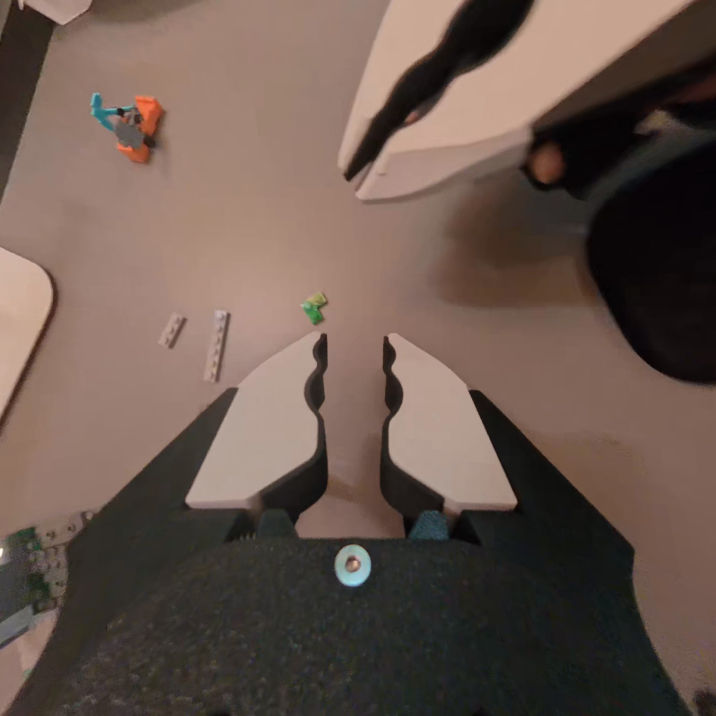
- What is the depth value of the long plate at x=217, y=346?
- 0.204 m
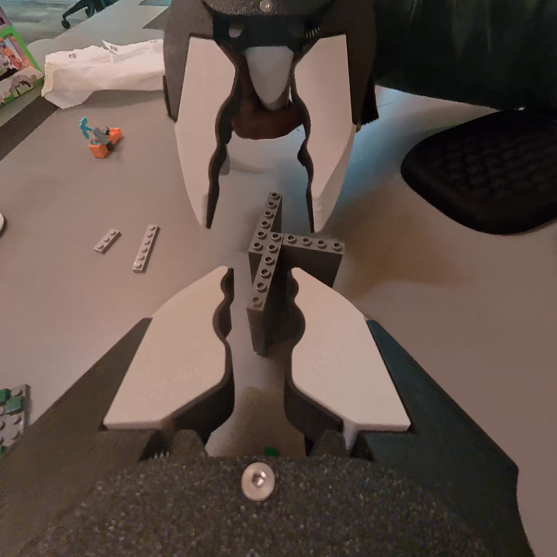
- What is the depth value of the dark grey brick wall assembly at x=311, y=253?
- 0.145 m
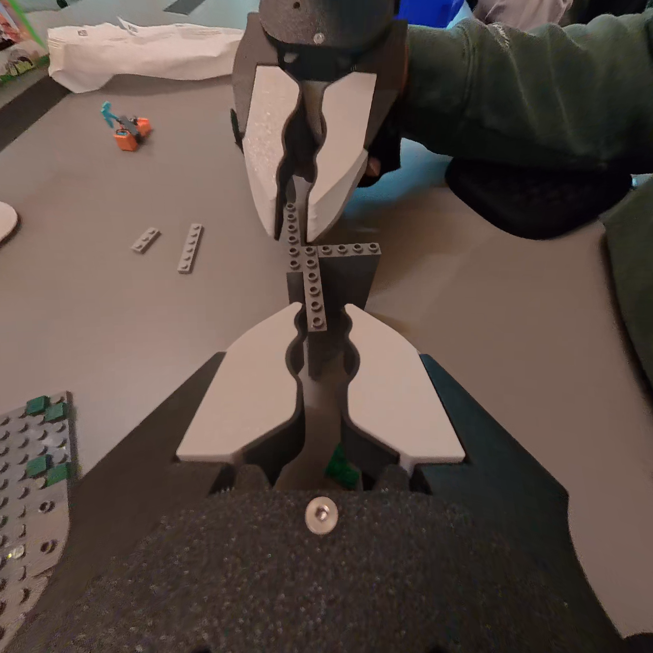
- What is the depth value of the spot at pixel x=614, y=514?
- 0.141 m
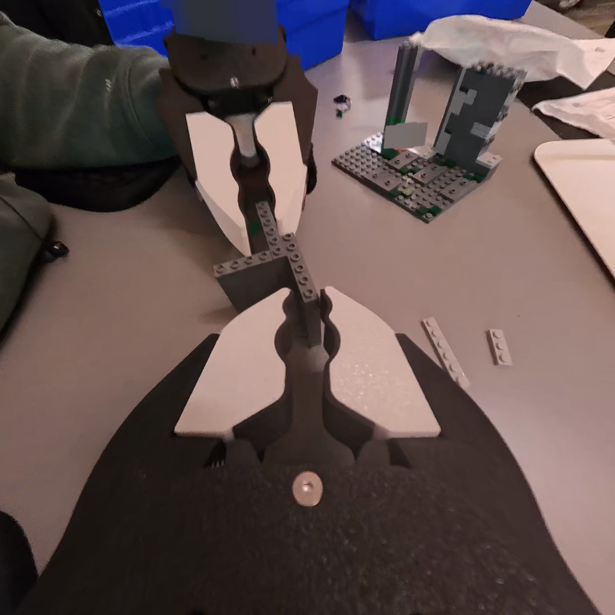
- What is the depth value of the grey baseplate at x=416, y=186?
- 0.245 m
